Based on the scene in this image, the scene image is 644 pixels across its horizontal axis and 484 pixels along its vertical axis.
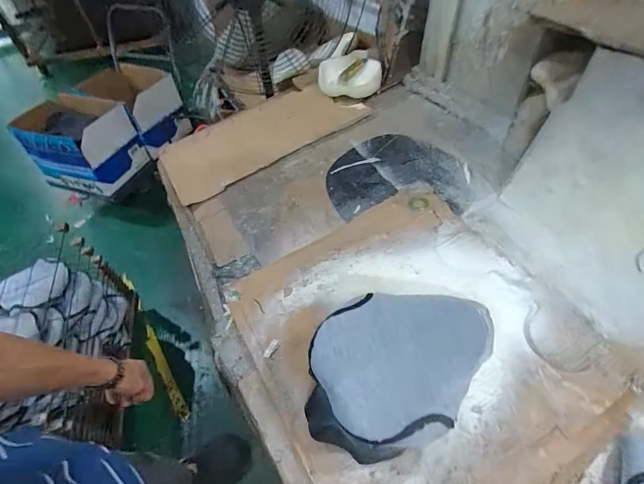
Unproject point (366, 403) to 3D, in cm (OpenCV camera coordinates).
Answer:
(5.5, 19.9, 43.8)

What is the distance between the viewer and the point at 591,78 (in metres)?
0.66

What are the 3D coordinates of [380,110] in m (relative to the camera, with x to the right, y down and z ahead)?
(0.178, -0.395, 1.069)

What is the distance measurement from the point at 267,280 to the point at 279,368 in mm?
195

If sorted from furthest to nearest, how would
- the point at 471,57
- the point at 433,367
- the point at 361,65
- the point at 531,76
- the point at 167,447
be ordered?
the point at 167,447 > the point at 361,65 > the point at 471,57 > the point at 531,76 > the point at 433,367

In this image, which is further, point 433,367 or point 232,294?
point 232,294

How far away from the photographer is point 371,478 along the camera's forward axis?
529 millimetres

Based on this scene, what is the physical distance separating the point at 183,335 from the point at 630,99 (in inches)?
63.36

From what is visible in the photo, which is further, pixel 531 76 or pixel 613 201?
pixel 531 76

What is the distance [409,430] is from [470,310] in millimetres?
241

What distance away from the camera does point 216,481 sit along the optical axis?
1.18 metres

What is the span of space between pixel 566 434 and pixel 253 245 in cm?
68.2

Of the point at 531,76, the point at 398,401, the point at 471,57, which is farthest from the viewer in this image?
the point at 471,57

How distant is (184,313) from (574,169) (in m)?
1.58

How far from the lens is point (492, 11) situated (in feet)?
2.80

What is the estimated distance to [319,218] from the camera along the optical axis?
0.87 m

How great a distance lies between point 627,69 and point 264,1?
1.04 m

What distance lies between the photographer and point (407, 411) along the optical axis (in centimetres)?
43.9

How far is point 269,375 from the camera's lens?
25.80 inches

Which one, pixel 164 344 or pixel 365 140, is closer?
pixel 365 140

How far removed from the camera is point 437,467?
52.9 cm

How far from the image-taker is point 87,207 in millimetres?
2168

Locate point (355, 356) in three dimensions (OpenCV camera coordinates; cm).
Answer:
(4.5, 15.3, 47.6)
